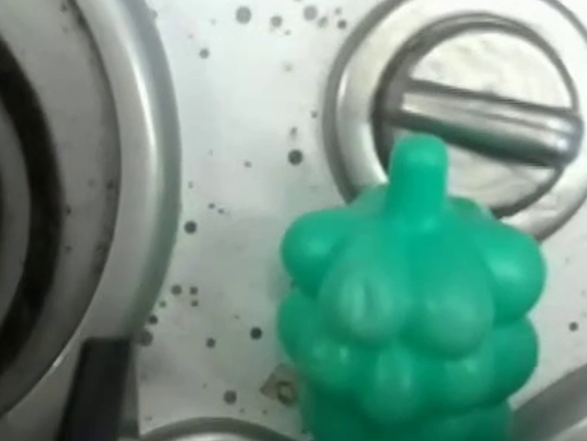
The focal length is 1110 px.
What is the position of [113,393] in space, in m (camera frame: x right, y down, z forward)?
(-0.022, 0.021, 0.135)

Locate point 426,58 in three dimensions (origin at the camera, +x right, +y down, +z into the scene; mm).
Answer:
(23, -28, 196)

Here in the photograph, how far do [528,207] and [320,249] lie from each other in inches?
1.78

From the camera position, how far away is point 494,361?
6.91 inches

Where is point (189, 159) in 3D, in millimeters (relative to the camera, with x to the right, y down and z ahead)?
(-19, -11, 204)

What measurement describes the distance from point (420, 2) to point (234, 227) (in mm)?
53

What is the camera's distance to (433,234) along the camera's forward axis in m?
0.17

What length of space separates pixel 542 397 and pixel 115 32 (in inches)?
3.97

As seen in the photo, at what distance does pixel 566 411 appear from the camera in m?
0.20

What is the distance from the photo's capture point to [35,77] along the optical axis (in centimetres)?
19.3

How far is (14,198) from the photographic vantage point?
19.3 centimetres

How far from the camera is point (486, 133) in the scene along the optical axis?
7.58 inches

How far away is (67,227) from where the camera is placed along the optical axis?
19.4 centimetres

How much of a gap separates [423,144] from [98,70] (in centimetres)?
5.9

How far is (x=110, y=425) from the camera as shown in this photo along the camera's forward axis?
127 mm

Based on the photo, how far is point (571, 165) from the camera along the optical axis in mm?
202

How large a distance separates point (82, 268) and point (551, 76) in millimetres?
90
